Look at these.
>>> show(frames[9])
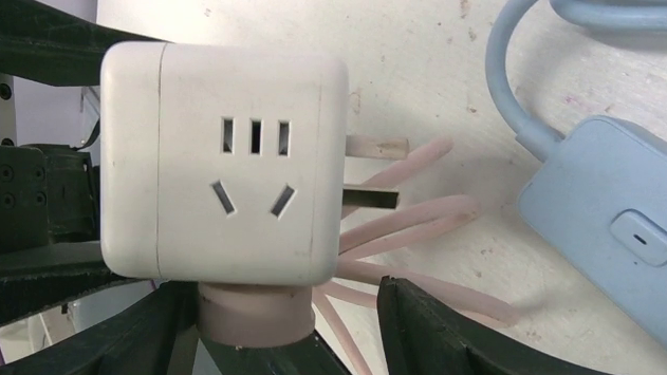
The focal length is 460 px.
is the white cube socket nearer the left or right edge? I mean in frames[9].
left
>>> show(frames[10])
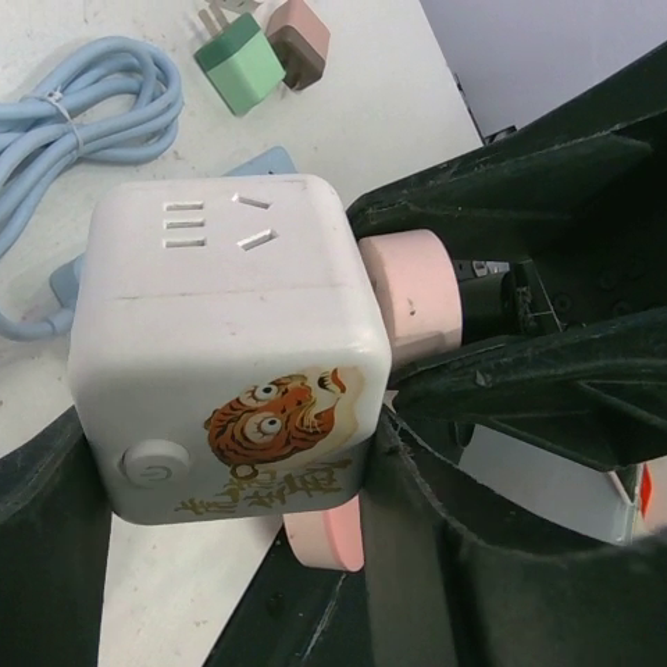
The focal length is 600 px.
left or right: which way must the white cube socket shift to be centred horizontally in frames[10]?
right
